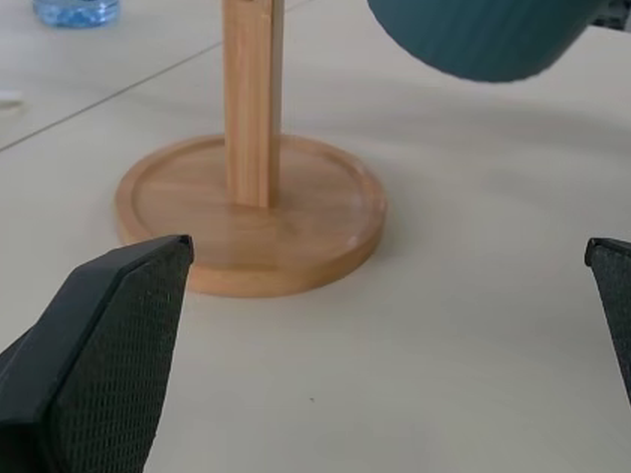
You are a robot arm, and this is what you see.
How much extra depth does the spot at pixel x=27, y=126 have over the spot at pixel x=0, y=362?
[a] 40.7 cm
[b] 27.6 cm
[b] 27.6 cm
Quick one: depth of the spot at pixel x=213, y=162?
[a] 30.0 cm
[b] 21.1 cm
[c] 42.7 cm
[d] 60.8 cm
[a] 30.0 cm
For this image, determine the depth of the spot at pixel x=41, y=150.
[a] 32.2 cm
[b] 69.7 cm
[a] 32.2 cm
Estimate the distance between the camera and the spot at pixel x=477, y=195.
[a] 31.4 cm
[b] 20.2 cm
[a] 31.4 cm
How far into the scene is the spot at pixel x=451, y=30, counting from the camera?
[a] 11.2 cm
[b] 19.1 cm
[b] 19.1 cm
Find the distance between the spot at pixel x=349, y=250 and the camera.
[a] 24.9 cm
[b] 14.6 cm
[a] 24.9 cm
